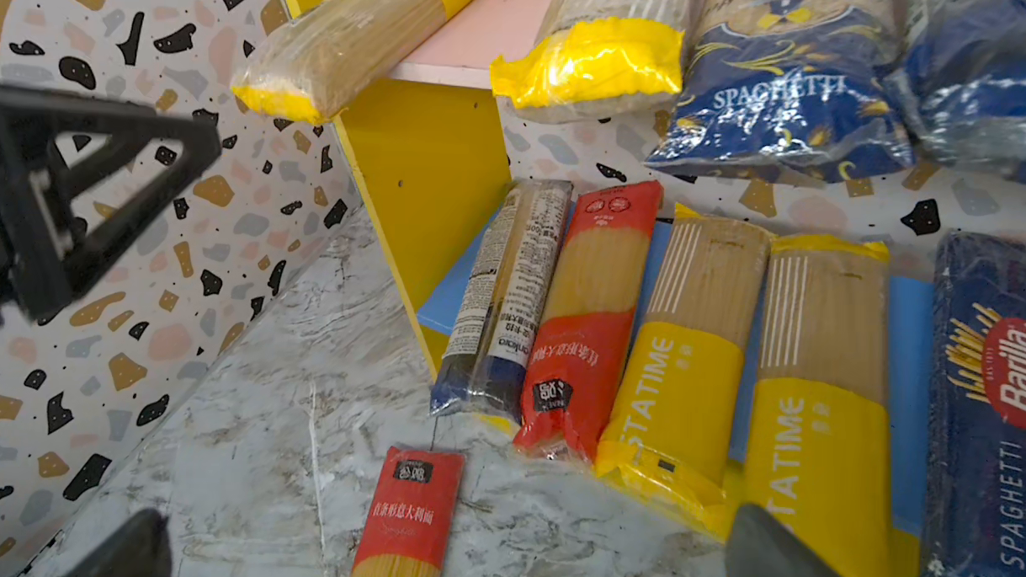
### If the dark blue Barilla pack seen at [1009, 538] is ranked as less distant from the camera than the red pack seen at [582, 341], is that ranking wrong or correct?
Correct

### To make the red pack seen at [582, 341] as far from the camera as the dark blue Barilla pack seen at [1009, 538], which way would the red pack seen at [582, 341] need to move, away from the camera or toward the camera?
Toward the camera

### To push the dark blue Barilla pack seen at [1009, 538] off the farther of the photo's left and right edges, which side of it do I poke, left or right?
Right

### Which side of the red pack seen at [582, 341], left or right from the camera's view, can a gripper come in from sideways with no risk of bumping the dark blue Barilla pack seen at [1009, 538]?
Left

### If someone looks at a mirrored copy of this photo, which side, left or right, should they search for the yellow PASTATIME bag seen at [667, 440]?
Left

